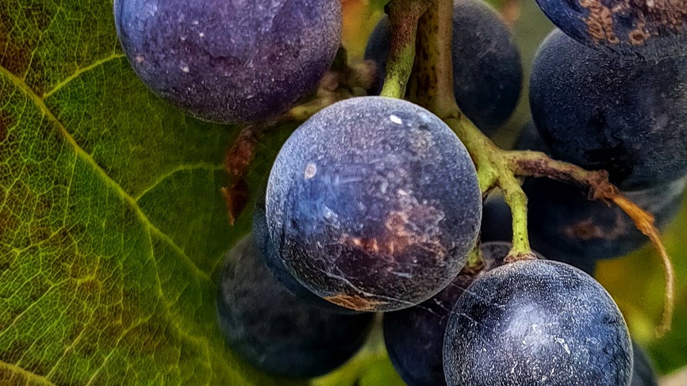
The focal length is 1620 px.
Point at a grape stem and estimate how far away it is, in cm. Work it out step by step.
Pixel: (477, 145)
Edges: (387, 4), (669, 323)
Span in pixels = sqrt((669 - 387)^2 + (323 - 4)^2) = 426 px
Real span ≈ 3.2 cm
Distance from the camera = focal length * real span / span in pixels = 1620 * 3.2 / 426 = 12.2 cm
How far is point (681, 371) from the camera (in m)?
0.19
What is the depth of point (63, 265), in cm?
12.9
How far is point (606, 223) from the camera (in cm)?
13.2
